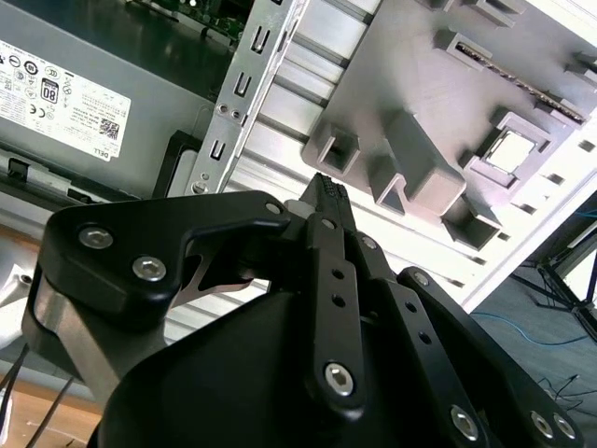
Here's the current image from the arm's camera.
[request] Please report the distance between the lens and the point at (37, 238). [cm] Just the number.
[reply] 45.3
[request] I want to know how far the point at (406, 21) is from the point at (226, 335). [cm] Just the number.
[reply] 31.9
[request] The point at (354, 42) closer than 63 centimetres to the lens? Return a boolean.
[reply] True
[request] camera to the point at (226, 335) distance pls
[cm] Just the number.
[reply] 7.1
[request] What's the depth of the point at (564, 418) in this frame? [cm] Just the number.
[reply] 8.1
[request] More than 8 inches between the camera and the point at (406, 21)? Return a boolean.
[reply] True
